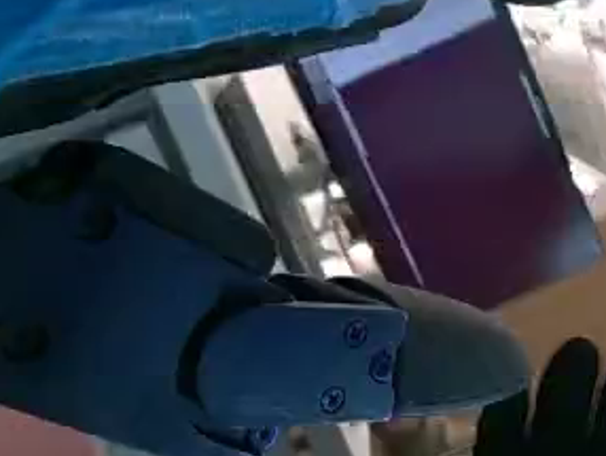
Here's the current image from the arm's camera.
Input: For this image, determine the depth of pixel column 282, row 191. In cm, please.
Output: Close to 128.9 cm.
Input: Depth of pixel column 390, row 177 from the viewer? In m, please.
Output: 1.278 m or so.
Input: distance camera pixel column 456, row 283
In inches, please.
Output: 51.6 in or so.
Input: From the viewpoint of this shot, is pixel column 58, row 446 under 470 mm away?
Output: yep
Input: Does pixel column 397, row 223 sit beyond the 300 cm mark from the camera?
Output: nope
